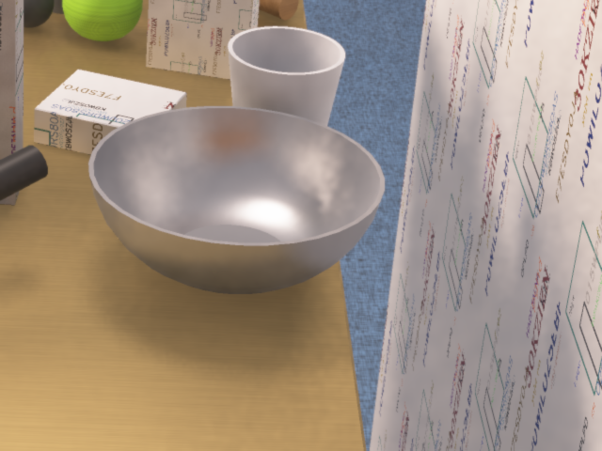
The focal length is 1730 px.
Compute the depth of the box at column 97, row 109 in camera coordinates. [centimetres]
122 cm
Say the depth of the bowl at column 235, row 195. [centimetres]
115 cm
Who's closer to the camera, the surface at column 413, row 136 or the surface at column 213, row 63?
The surface at column 213, row 63
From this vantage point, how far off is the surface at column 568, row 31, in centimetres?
113 cm
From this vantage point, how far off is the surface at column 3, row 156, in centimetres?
113 cm
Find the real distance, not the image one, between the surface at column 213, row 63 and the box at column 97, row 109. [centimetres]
15 cm
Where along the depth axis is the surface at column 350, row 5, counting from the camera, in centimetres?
347 cm
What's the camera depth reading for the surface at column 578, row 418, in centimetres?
105 cm
